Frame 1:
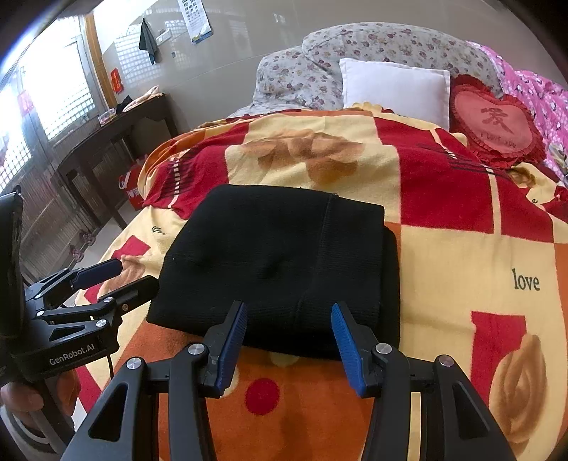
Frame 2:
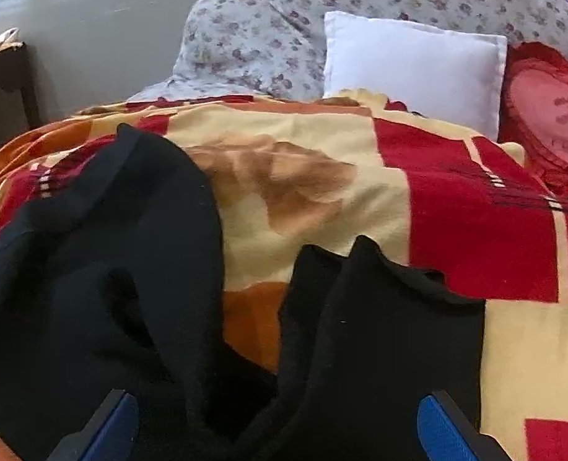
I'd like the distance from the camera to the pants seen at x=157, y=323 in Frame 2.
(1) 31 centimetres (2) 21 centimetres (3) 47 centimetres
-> (2)
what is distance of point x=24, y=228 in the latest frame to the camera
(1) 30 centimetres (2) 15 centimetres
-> (1)
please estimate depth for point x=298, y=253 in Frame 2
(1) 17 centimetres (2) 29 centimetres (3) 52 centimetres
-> (2)
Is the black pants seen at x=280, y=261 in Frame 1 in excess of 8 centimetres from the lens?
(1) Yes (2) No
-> (1)
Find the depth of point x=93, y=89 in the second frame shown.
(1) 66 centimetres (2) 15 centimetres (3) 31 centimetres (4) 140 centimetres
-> (4)
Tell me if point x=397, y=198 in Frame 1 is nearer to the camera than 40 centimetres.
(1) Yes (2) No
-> (1)
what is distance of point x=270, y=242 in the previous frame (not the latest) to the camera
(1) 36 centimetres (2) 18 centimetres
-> (2)
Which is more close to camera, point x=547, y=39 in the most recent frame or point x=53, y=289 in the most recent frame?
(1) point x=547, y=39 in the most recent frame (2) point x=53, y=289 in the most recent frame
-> (2)
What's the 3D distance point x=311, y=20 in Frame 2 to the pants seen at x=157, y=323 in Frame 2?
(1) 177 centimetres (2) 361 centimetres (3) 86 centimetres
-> (3)
